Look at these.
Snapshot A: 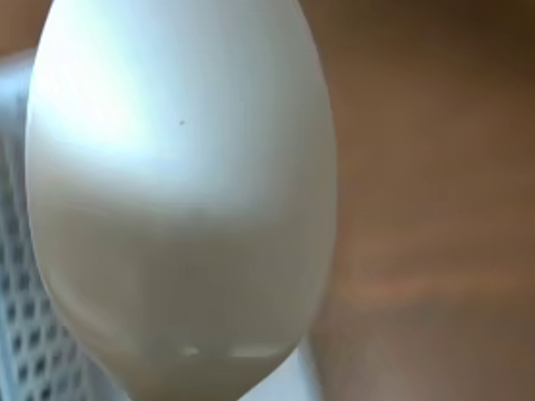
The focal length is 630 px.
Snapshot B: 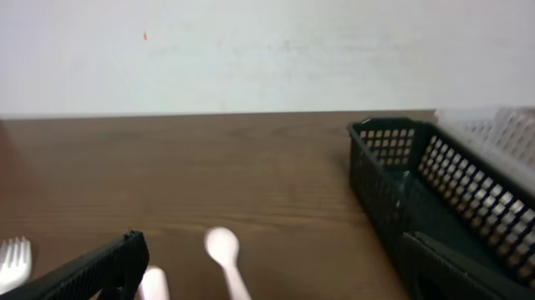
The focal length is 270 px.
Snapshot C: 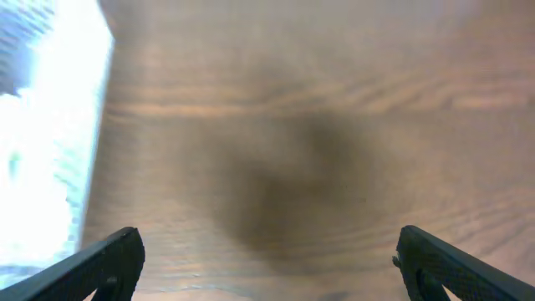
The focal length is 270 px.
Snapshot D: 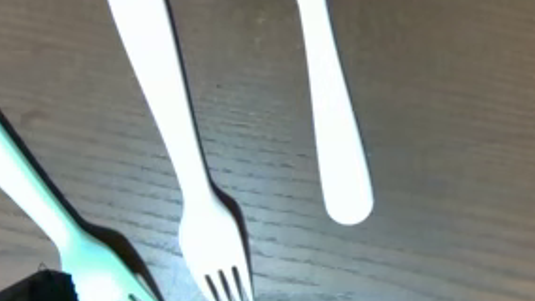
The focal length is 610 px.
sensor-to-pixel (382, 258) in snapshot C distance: 24.0 cm
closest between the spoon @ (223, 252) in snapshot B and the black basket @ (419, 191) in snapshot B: the spoon
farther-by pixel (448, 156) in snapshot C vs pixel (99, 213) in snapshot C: 4.5 cm
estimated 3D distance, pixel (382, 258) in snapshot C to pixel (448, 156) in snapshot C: 13.9 cm
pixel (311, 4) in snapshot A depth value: 34.0 cm
